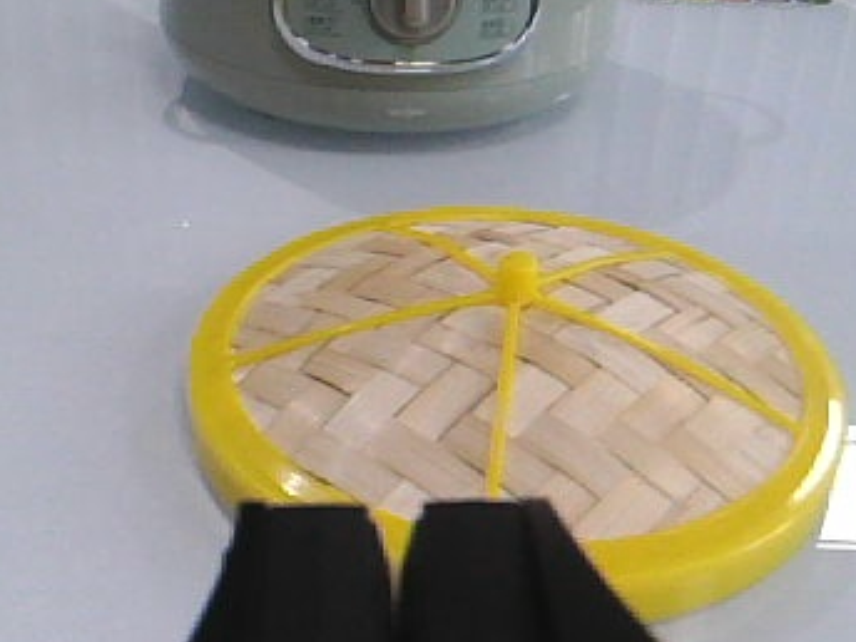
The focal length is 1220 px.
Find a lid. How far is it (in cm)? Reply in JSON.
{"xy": [518, 381], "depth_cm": 37.8}
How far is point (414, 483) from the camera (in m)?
0.351
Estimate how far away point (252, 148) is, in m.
0.610
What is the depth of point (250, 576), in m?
0.100
